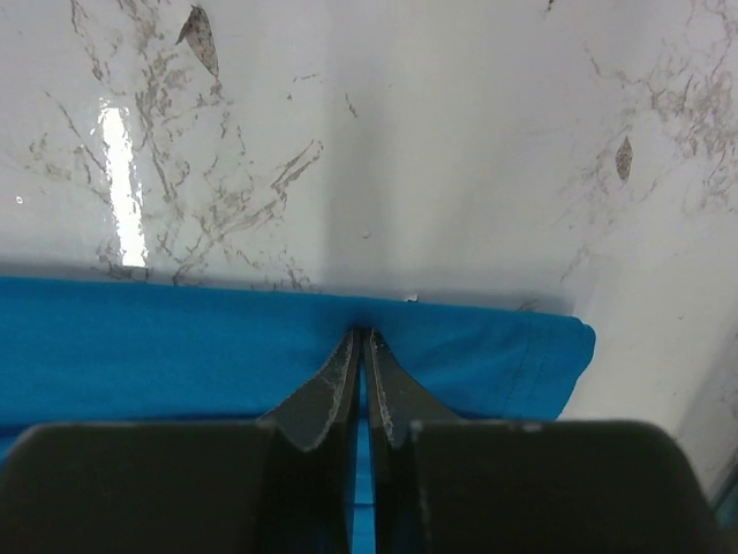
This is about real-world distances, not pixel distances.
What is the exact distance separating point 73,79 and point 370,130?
7.6 centimetres

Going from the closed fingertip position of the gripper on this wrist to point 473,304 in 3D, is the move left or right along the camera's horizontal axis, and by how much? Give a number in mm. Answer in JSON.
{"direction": "right", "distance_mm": 39}

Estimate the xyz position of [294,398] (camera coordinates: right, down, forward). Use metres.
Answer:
(-0.014, 0.024, 0.090)

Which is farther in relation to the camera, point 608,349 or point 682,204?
point 608,349

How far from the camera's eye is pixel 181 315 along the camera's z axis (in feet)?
0.436

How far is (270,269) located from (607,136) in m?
0.111

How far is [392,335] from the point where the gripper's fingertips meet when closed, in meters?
0.011

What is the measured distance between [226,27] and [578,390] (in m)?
0.175

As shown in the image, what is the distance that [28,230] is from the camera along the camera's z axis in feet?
0.405

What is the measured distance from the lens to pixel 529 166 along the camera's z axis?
0.452 feet

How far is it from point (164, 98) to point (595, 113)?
0.122 meters

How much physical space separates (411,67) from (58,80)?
0.089m

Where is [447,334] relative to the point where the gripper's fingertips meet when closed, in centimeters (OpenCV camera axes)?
(2.9, -0.2, 0.1)

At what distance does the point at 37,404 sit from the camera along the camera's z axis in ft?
0.454

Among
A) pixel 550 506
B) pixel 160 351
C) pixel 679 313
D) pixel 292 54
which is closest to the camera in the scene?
pixel 550 506

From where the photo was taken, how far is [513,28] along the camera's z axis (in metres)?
0.121

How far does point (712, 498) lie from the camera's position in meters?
0.224

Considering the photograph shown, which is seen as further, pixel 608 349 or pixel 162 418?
pixel 608 349

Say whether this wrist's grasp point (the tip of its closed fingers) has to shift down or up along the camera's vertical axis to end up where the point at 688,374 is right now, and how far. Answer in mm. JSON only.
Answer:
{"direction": "down", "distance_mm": 19}

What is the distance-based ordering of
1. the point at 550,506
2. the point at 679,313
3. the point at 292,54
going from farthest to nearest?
the point at 679,313 > the point at 292,54 > the point at 550,506

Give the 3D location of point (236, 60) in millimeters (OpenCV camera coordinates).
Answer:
(-33, -55, 114)

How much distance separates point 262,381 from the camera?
147 millimetres

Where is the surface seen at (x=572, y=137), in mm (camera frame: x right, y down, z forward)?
(63, -43, 136)

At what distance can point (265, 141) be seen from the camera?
0.123 meters

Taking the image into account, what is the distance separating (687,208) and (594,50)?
66 millimetres

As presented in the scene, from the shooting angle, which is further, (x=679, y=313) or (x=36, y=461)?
(x=679, y=313)

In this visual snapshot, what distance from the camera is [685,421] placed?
19.8 centimetres
